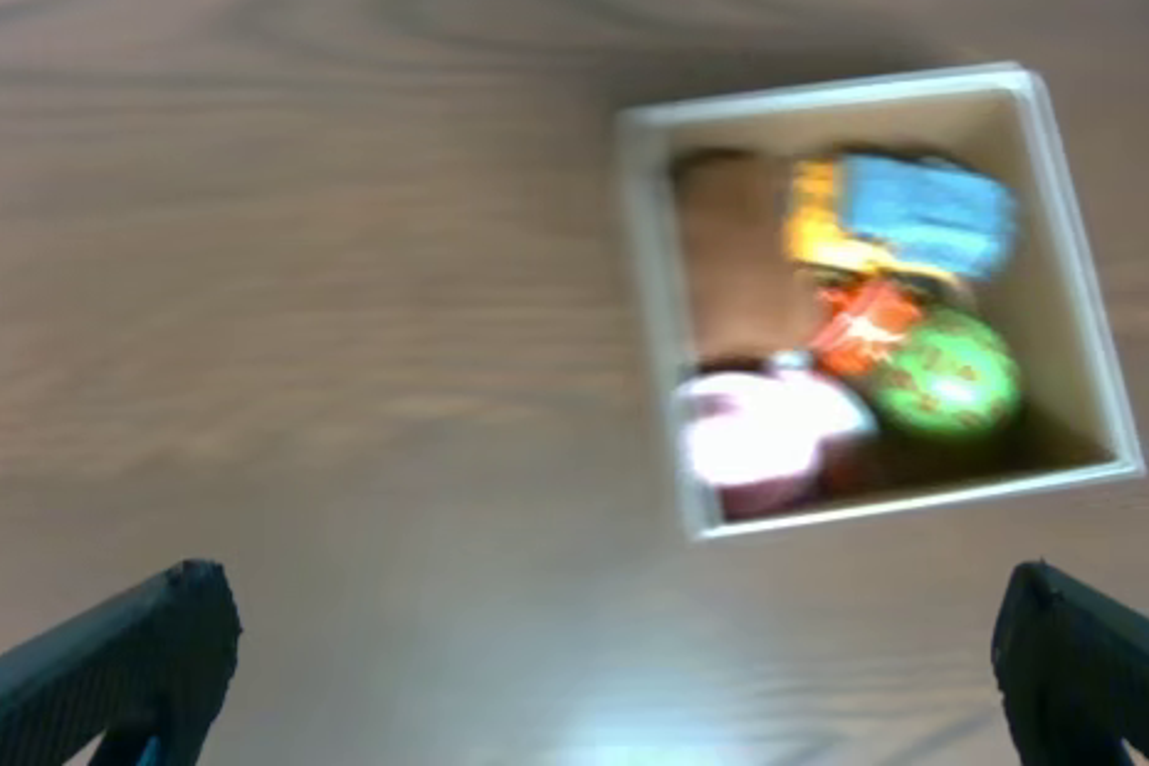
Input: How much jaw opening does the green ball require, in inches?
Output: around 2.5 inches
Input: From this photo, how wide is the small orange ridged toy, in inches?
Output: around 2.2 inches
